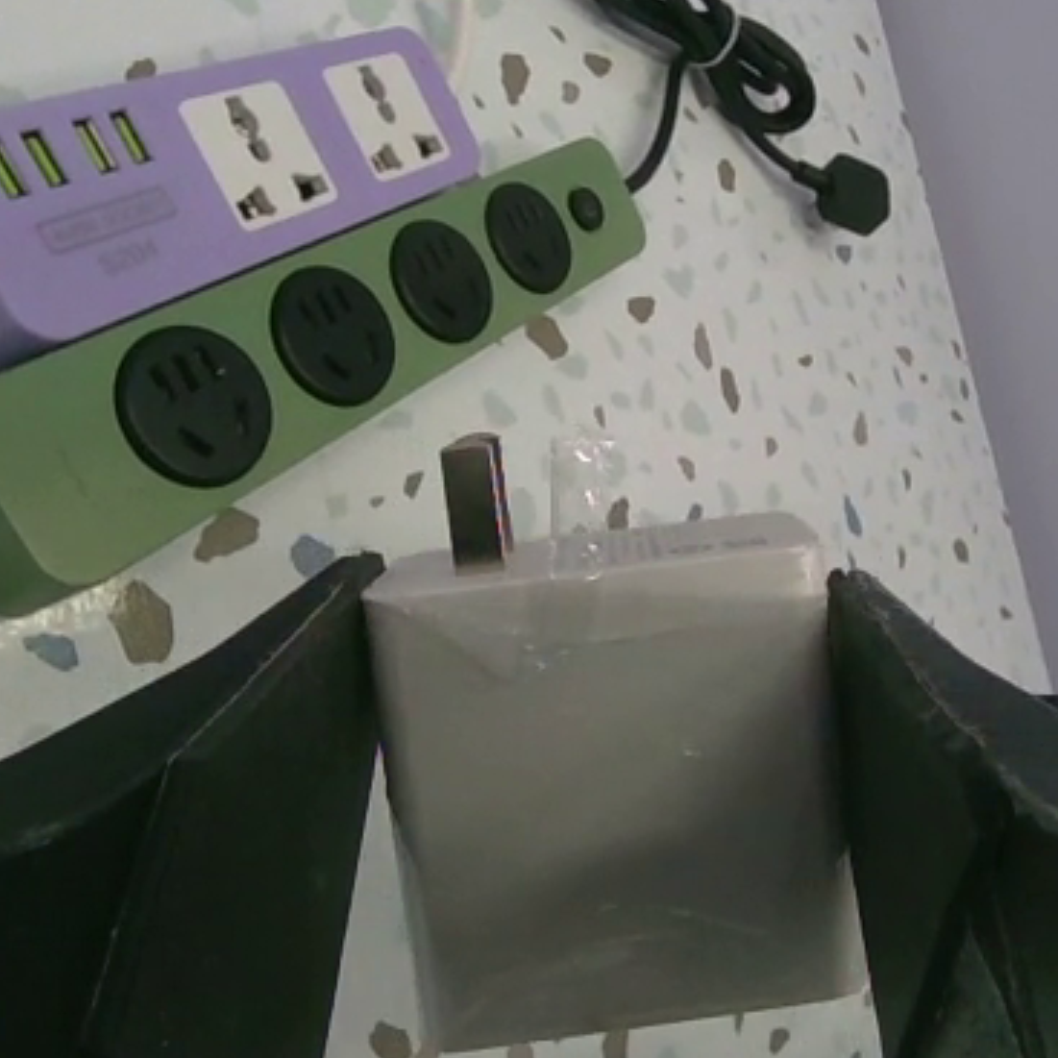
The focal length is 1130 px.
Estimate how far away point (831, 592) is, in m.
0.130
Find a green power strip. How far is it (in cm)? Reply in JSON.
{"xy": [70, 465], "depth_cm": 22.2}
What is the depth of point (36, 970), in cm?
6.0
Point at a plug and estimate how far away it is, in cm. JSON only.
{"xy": [854, 191], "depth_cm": 56.8}
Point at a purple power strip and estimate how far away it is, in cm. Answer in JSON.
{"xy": [33, 223], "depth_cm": 22.7}
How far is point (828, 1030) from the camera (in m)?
0.417
